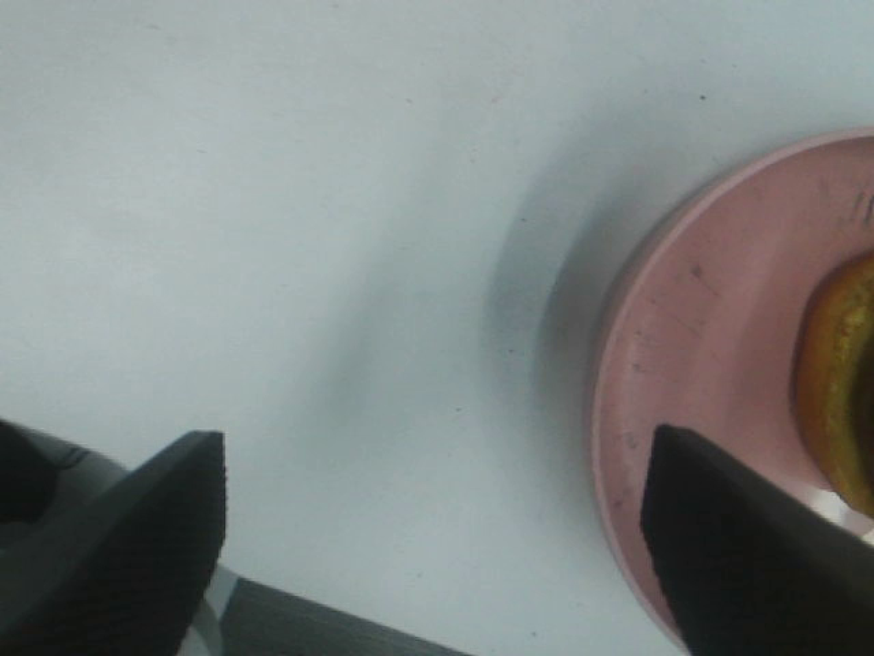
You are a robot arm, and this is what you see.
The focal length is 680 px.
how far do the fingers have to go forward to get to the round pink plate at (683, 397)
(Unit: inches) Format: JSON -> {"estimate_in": 5}
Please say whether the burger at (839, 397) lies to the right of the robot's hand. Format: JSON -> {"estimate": true}
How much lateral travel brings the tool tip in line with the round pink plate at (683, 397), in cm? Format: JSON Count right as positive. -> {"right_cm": 10}
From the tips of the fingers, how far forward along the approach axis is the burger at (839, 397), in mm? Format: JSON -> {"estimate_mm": 109}
